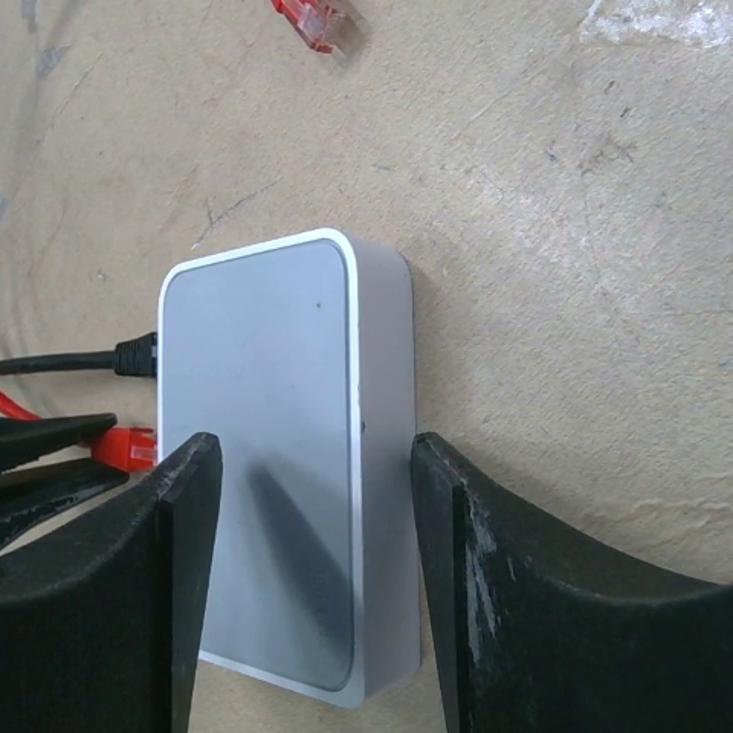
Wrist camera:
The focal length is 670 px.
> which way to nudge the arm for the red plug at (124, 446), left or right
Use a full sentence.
The red plug at (124, 446) is positioned to the gripper's left.
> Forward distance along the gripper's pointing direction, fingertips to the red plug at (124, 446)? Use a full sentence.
For the fingertips to be even with the red plug at (124, 446), the arm must advance 0.040 m.
